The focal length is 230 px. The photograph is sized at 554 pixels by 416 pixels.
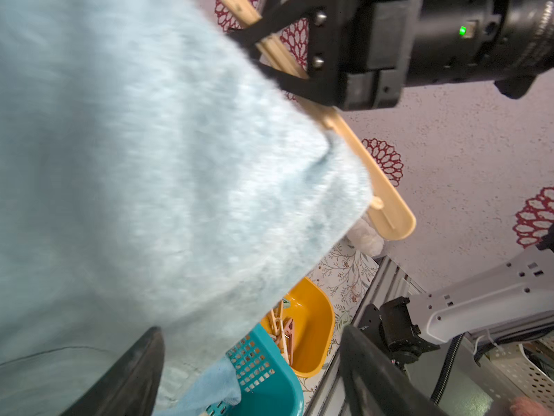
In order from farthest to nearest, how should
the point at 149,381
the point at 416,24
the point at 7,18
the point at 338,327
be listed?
the point at 338,327
the point at 416,24
the point at 149,381
the point at 7,18

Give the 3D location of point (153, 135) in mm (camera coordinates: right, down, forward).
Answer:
(-38, -21, 68)

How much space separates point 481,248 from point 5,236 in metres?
0.817

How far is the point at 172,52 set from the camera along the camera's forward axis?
6.8 cm

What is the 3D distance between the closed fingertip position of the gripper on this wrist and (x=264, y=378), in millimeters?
290

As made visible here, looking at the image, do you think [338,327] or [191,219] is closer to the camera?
[191,219]

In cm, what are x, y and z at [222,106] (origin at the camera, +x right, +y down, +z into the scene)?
(-1.9, -3.2, 7.6)

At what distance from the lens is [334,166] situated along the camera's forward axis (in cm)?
10.8

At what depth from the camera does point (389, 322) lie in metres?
0.461

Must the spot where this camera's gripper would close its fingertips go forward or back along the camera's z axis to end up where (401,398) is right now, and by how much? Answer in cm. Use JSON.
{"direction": "back", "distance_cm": 2.6}

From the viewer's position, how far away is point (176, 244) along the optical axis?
82 mm

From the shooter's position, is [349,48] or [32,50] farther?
[349,48]

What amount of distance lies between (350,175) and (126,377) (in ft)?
0.362

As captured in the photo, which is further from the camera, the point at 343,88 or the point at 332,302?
the point at 332,302

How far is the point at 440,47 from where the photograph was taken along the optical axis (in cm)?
12.9

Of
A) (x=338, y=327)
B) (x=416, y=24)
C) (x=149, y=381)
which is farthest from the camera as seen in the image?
(x=338, y=327)

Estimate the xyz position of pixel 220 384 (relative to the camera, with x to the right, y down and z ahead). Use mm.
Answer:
(-79, 229, 317)

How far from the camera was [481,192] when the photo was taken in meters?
0.588

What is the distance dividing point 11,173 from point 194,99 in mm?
68

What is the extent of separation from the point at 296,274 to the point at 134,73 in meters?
0.096

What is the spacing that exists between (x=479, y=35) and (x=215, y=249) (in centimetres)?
16.4

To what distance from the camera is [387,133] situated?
0.664 metres

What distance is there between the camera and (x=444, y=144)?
59.8 cm

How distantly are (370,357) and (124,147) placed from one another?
99mm

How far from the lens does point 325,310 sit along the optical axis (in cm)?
47.1

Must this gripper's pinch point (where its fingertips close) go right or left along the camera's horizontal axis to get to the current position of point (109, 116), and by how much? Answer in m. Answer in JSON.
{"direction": "left", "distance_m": 0.040}

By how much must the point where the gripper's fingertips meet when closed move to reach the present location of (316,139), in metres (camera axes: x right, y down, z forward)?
(0.026, -0.078, 0.010)
